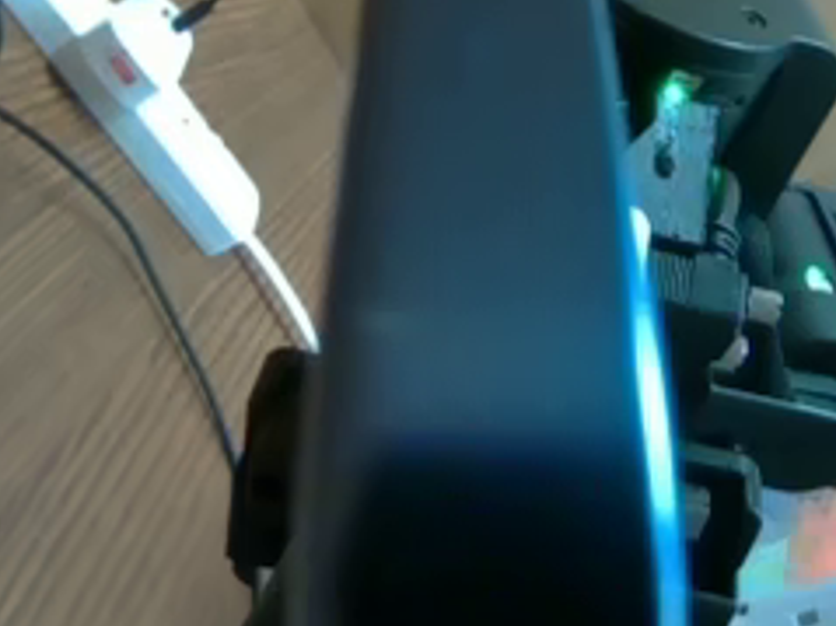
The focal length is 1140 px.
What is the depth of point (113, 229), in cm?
58.7
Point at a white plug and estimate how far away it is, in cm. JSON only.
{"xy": [117, 47], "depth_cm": 58.9}
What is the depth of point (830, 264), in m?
0.305
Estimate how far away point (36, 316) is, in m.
0.504
